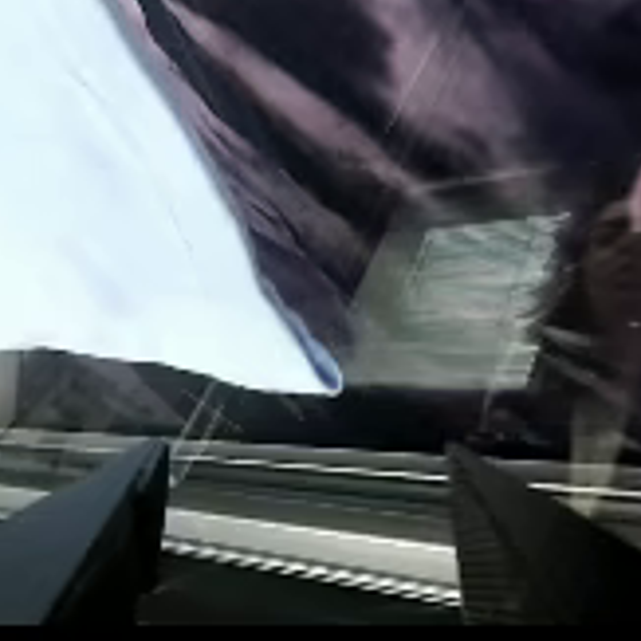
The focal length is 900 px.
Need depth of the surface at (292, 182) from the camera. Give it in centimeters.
20.4 cm

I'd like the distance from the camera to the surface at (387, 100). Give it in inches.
6.9 in

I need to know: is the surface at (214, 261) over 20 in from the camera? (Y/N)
N

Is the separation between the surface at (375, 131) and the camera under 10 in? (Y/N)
Y

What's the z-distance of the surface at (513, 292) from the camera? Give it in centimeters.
20.2 cm

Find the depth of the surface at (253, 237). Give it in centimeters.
22.5 cm

